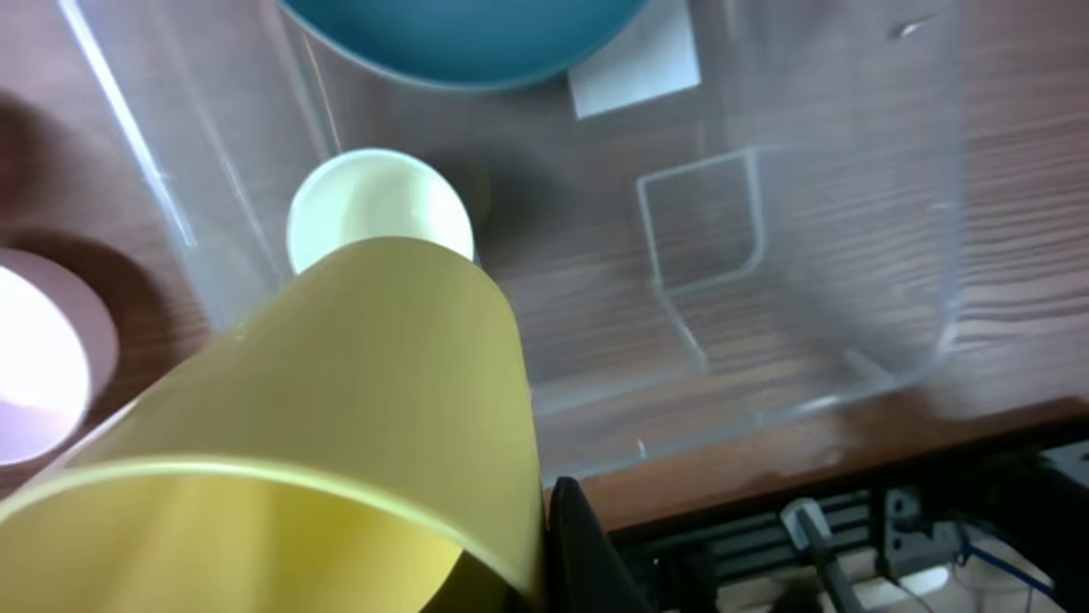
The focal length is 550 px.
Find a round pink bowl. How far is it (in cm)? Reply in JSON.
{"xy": [43, 292], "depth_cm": 27.6}
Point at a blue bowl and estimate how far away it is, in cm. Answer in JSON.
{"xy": [448, 43], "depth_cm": 26.7}
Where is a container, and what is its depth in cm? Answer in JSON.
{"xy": [717, 222], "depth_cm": 33.9}
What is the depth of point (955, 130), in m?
0.336
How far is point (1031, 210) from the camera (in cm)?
35.7
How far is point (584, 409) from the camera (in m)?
0.369
